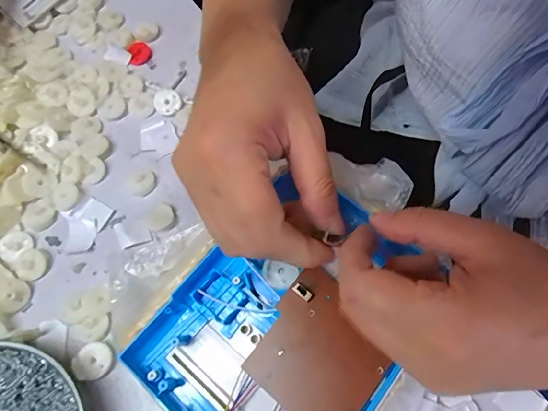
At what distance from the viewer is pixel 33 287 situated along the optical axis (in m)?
0.309

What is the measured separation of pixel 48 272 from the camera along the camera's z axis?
12.28 inches

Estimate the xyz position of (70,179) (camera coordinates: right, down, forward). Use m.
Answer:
(-0.162, -0.022, 0.331)

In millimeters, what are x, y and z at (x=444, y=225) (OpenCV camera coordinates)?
(81, 9, 174)

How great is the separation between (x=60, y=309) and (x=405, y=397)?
9.52 inches

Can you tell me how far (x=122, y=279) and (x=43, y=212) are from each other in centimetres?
9.4

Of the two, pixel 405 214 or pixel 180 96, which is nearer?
pixel 405 214

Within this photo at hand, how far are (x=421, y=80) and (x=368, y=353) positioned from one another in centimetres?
18.8

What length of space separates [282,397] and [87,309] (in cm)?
15.5

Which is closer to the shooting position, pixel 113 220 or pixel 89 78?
pixel 113 220

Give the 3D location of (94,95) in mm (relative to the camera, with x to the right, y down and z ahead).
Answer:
(-157, -99, 359)

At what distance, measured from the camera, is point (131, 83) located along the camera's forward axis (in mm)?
358

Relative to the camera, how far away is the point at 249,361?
0.769ft

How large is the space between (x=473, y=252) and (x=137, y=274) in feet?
0.743

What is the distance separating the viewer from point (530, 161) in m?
0.194

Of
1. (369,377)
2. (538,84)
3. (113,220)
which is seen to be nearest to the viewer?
(538,84)

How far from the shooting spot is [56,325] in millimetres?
298

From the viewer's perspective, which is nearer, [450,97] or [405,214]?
[405,214]

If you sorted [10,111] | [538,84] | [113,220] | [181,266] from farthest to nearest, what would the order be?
1. [10,111]
2. [113,220]
3. [181,266]
4. [538,84]

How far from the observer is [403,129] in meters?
0.348

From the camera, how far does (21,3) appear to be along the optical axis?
401mm

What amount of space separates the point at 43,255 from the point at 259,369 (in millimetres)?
192

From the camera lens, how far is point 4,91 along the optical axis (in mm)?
356
